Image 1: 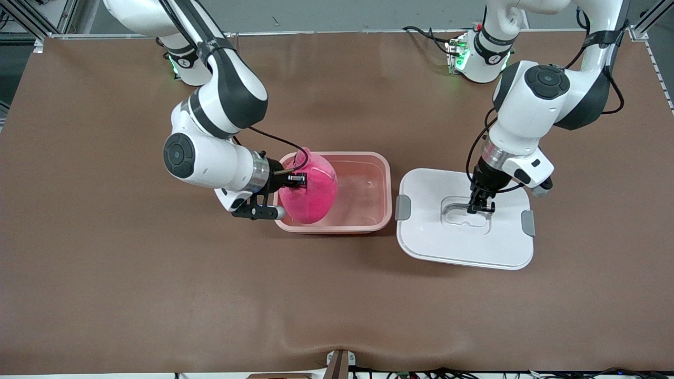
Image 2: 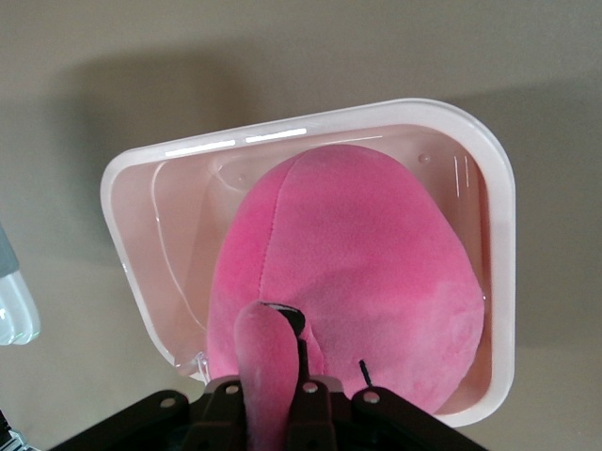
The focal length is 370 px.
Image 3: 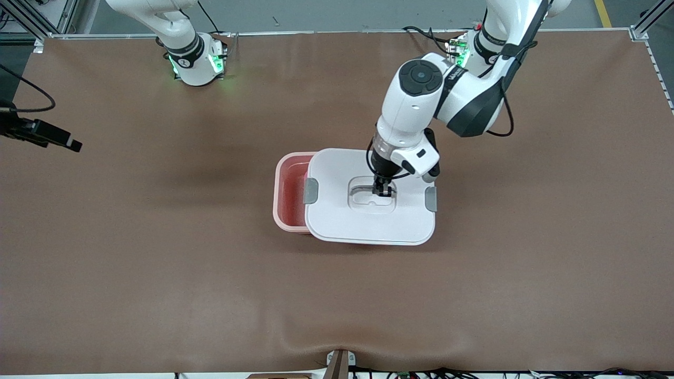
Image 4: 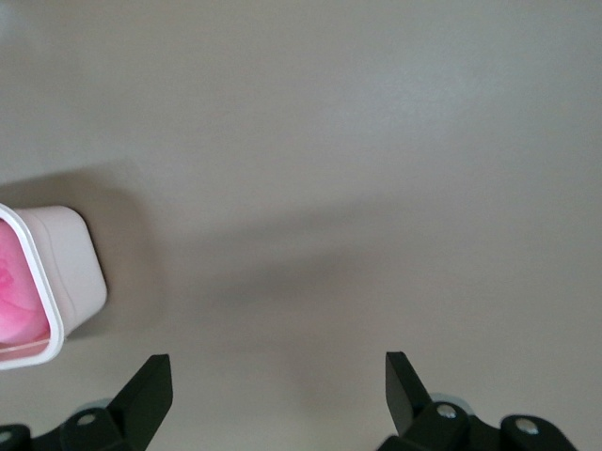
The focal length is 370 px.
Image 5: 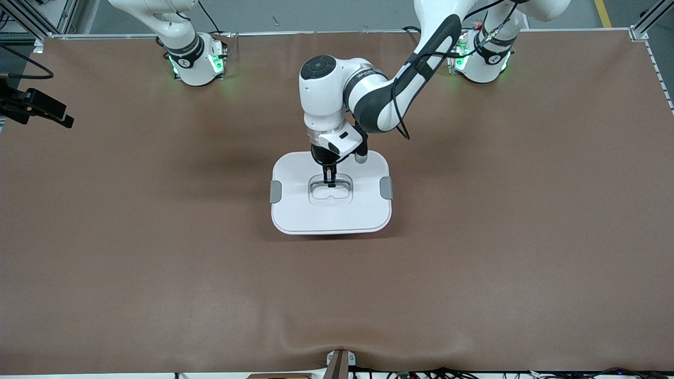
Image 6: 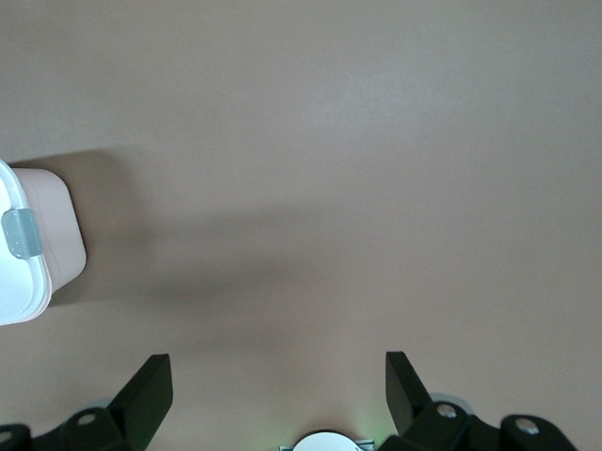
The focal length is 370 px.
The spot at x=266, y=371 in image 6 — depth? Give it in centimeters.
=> 68.3 centimetres
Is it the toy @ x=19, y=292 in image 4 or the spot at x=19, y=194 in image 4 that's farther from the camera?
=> the spot at x=19, y=194 in image 4
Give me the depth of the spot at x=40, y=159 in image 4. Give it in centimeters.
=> 60.4 centimetres
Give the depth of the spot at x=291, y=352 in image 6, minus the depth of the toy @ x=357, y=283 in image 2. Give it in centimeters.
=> 50.5 centimetres
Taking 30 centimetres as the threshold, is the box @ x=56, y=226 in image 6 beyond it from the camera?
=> yes
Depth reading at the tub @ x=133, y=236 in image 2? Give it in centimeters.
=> 35.3 centimetres
